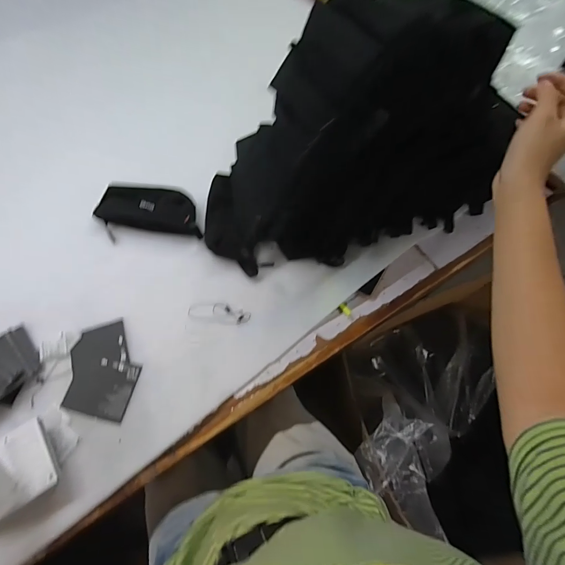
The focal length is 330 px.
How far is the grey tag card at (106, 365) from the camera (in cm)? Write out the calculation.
Edge pixels: (120, 319), (93, 417)
Physical span ≈ 16.1 cm
Span in the image = √((120 − 93)² + (417 − 319)²) = 102 px
Depth = focal length × physical span / span in the image = 330 × 16.1 / 102 = 52.1 cm
